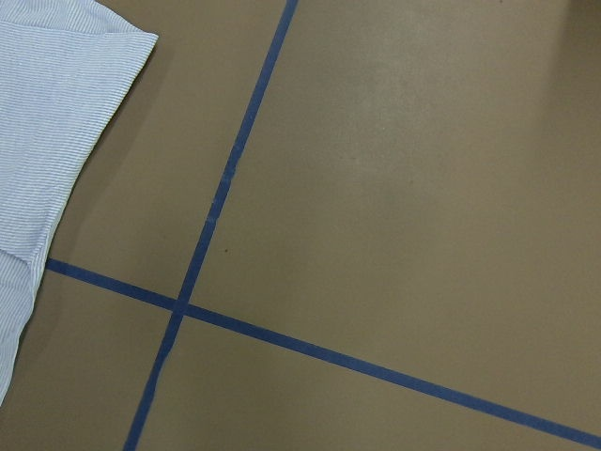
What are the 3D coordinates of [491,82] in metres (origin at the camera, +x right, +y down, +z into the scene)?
(0.175, -0.131, 0.399)

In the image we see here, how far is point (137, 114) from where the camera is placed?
389 mm

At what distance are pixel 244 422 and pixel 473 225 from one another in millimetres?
257

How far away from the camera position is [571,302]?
0.375 metres

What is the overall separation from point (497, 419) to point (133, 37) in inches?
18.03

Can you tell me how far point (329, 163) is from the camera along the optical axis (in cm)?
38.6

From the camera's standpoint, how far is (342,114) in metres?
0.392

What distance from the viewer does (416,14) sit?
406 millimetres

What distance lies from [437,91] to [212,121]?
20.6cm

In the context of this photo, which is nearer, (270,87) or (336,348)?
(336,348)

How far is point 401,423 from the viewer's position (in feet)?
1.179

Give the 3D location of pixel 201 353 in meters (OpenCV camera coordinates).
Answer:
(-0.084, 0.108, 0.362)

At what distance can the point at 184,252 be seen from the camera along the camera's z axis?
0.373m

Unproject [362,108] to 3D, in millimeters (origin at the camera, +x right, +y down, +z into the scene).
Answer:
(55, -105, 393)

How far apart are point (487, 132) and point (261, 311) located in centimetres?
25.7

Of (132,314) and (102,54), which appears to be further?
(102,54)

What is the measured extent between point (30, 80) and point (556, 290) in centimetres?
50.1

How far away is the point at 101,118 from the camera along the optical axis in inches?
14.90

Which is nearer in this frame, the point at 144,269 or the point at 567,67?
the point at 144,269

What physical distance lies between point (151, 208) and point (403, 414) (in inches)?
10.85

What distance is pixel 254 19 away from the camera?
402 millimetres
